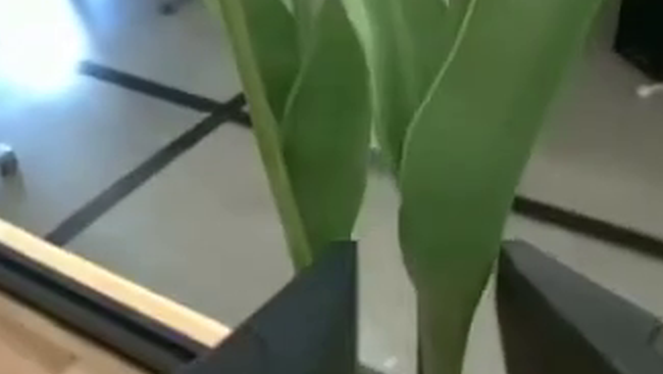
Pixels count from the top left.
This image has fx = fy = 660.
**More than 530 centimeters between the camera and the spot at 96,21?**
no

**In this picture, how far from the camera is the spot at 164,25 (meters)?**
2.558 meters

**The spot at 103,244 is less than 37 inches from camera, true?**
no

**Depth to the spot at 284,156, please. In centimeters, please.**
13.2 centimeters

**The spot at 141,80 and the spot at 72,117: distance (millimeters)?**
258 millimeters

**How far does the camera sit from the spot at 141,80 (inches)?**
88.9 inches

